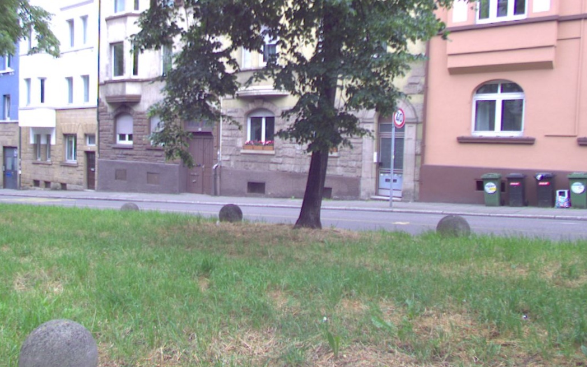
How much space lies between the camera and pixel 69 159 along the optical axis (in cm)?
3147

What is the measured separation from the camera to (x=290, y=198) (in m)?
21.7

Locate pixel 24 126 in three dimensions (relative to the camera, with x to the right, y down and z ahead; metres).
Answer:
(-16.01, -3.28, 31.47)

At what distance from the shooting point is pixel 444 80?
1818 cm

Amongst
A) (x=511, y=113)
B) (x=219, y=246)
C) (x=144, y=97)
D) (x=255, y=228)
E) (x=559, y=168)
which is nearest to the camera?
(x=219, y=246)

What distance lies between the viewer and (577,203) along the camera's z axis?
15721 mm

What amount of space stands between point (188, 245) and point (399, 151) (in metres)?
12.9

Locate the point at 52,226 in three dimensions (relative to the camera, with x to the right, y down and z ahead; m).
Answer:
(-4.67, 0.82, 10.37)

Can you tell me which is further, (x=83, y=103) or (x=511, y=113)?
(x=83, y=103)

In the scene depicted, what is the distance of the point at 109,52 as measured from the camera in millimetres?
27450

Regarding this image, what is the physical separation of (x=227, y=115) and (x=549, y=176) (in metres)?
10.3

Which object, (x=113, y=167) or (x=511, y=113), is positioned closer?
(x=511, y=113)

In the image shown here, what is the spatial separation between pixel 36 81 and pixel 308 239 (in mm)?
28326

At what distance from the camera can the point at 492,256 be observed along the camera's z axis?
6807mm

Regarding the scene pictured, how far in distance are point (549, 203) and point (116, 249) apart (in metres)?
12.8

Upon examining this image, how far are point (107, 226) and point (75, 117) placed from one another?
22.9m

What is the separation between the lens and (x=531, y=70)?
16804 mm

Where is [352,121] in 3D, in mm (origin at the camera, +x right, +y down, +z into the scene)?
(821, -858, 8136)

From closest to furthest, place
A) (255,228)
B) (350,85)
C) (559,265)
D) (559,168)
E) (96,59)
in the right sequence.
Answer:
(559,265), (350,85), (255,228), (559,168), (96,59)

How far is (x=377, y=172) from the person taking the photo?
20.0 m

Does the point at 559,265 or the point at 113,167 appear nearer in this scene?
the point at 559,265

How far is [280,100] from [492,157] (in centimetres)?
813

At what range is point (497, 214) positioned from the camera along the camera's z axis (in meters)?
15.0
